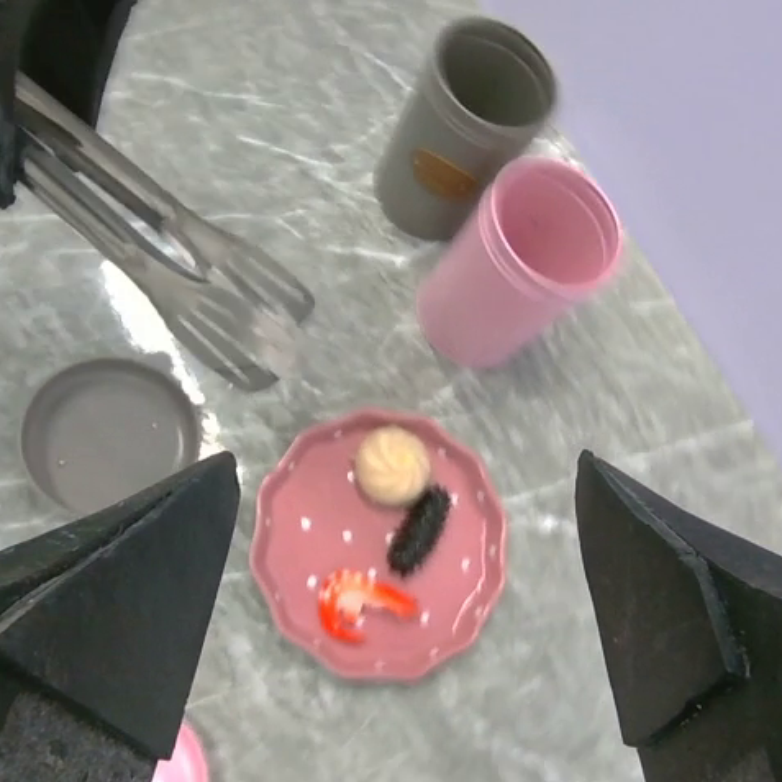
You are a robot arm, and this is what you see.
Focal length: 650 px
How much more must the gripper move forward for its fingers to be level with the orange label near [450, 174]? 376 mm
Need depth of the red-orange shrimp near [356, 599] from the camera. 457 mm
Left or right: where is the grey lid near [110, 433] relative to the jaws? Left
In this image, how far are the gripper's fingertips from the beige ball near [392, 468]? 326 mm
From the tips of the fingers, how far forward along the approach axis is the grey cup near [471, 123]? 362 mm
Figure out the distance from the fingertips to the pink plate near [463, 612]. 371 mm
